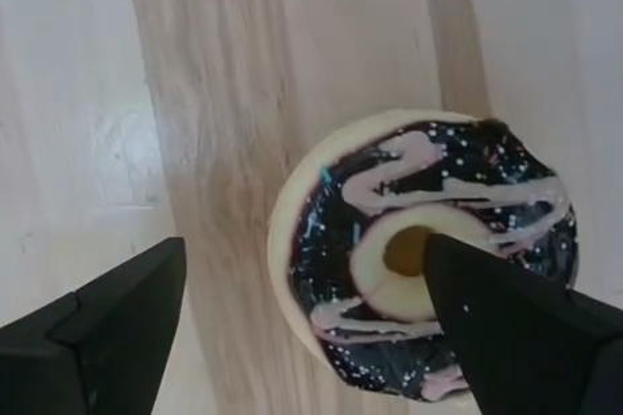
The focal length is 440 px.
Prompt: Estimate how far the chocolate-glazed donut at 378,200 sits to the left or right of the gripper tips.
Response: 1.7 centimeters right

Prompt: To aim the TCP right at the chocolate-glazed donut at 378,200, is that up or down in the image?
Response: Up

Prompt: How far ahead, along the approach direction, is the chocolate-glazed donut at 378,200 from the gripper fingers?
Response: 0.6 centimeters

